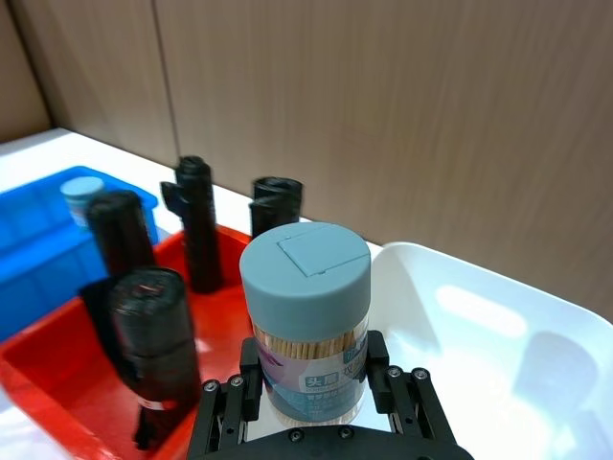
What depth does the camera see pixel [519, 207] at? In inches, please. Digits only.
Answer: 16.4
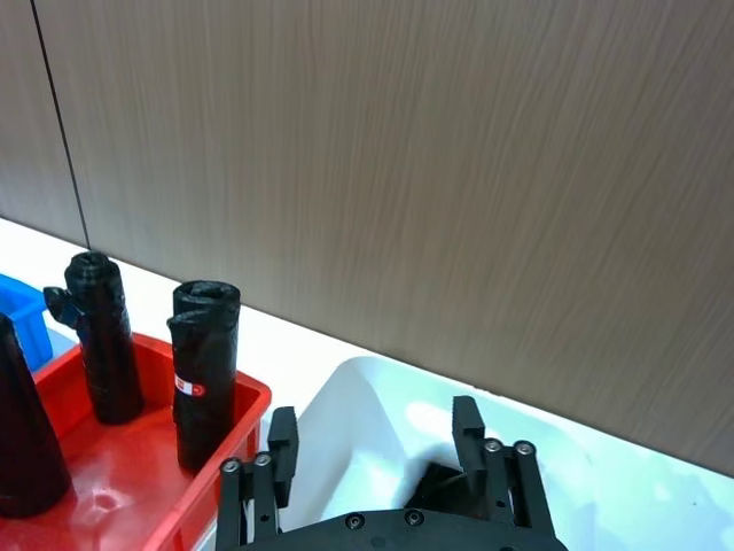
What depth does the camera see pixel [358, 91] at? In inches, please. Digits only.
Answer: 15.9
